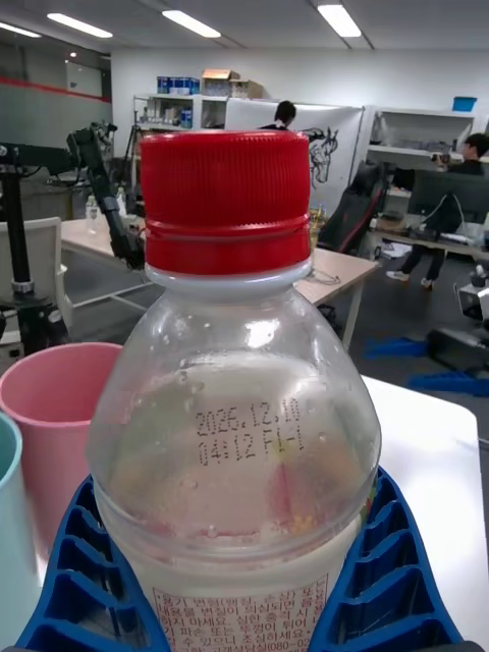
| nearer to lens (pixel (24,63) / pixel (357,201)) | Pixel (357,201). |
| more distant: pixel (246,43) or pixel (426,7) | Pixel (246,43). |
| pixel (74,19) camera range | 6.07 meters. |
| estimated 3D distance, pixel (246,43) to pixel (357,201) | 5.05 meters. |
| pixel (159,1) depth value | 5.06 meters. |
| pixel (260,102) depth value | 5.76 meters. |
